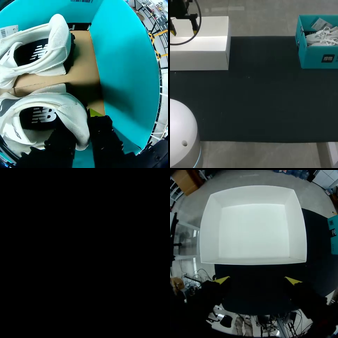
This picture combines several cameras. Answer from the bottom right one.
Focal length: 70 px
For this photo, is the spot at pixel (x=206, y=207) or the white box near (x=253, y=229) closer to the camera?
The spot at pixel (x=206, y=207) is closer.
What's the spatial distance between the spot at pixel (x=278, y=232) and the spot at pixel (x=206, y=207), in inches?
The distance is about 14.1in.
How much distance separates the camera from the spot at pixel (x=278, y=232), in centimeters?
Around 34.2cm.
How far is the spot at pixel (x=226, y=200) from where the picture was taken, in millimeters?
Around 289mm.
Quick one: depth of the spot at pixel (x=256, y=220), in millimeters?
Around 345mm.
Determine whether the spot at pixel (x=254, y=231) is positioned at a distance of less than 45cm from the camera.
yes
